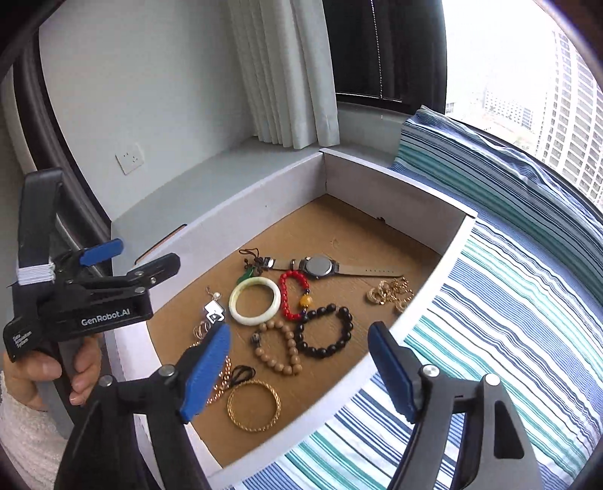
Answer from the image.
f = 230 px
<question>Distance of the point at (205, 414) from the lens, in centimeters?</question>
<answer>22.6 centimeters</answer>
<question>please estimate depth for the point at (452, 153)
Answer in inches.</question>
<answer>15.9 inches</answer>
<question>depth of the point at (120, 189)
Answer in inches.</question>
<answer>23.4 inches</answer>
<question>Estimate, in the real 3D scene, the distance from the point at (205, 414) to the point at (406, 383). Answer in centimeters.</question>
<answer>26.9 centimeters</answer>
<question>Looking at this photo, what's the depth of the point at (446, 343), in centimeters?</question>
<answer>24.3 centimeters</answer>
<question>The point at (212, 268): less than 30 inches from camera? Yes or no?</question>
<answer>yes</answer>
